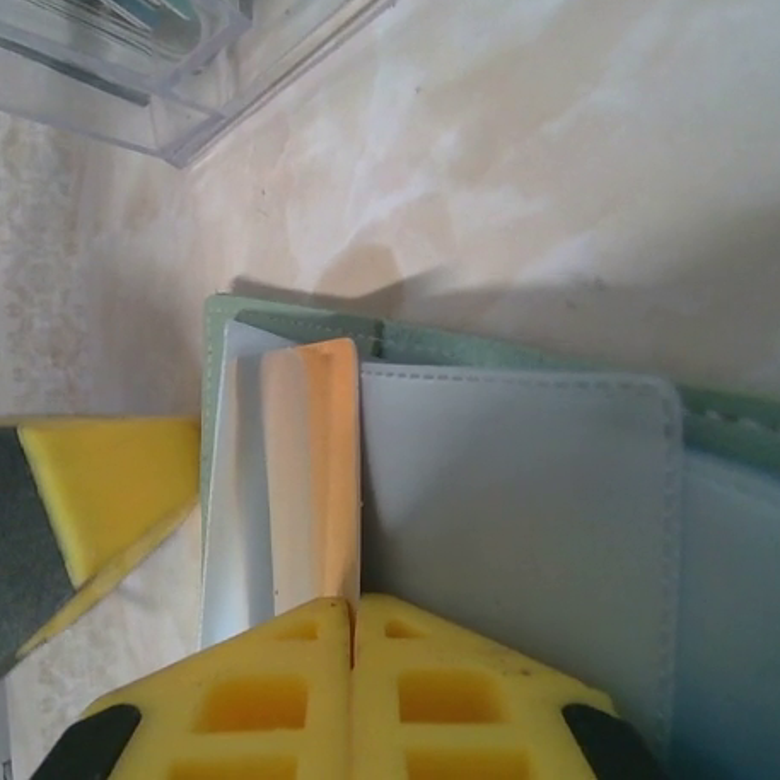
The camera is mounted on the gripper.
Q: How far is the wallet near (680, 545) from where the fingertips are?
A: 4.8 centimetres
